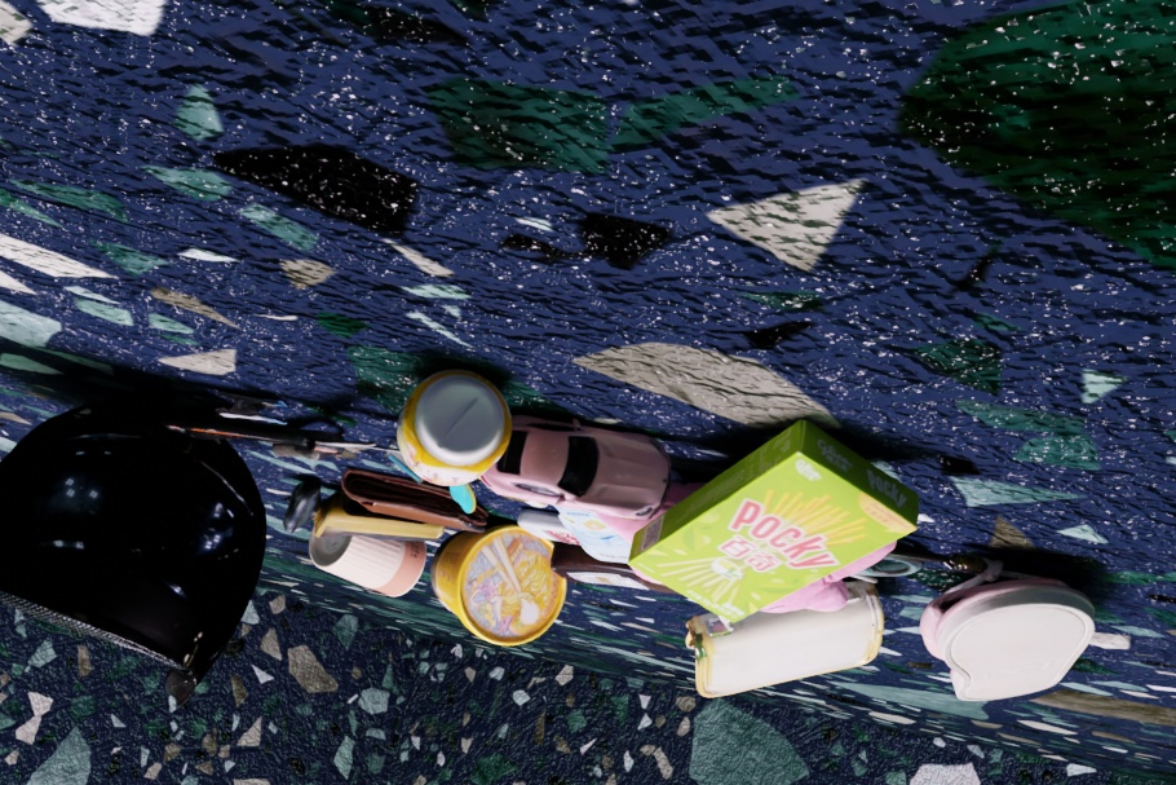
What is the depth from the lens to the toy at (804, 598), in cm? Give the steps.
Edges: (603, 519), (849, 591)
True size parallel to the image plane ~ 16.8 cm
Size in the image = sqrt((849 - 603)**2 + (591 - 519)**2) = 256 px
Focal length ~ 1190 px
Depth = focal length * true size / size in the image = 1190 * 16.8 / 256 = 78.1 cm
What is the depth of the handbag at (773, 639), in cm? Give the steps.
Edges: (694, 662), (884, 619)
True size parallel to the image plane ~ 16.6 cm
Size in the image = sqrt((884 - 694)**2 + (662 - 619)**2) = 195 px
Depth = focal length * true size / size in the image = 1190 * 16.6 / 195 = 101.3 cm
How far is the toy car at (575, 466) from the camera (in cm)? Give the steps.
Edges: (487, 469), (666, 492)
True size parallel to the image plane ~ 11.2 cm
Size in the image = sqrt((666 - 487)**2 + (492 - 469)**2) = 180 px
Depth = focal length * true size / size in the image = 1190 * 11.2 / 180 = 74.0 cm
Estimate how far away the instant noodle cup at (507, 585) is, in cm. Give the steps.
Edges: (431, 584), (567, 584)
True size parallel to the image plane ~ 13.8 cm
Size in the image = 567 - 431 = 136 px
Depth = focal length * true size / size in the image = 1190 * 13.8 / 136 = 120.8 cm
